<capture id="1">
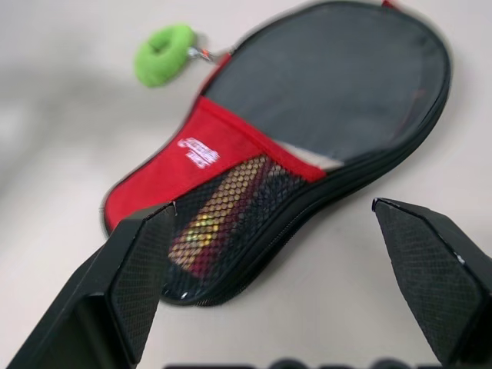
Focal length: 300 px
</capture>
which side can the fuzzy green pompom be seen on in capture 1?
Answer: Left
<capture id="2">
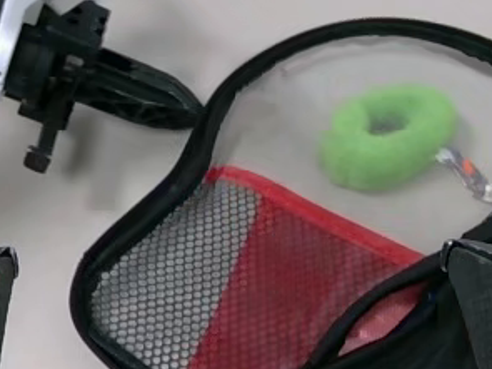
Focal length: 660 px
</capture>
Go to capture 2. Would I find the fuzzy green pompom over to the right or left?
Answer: Right
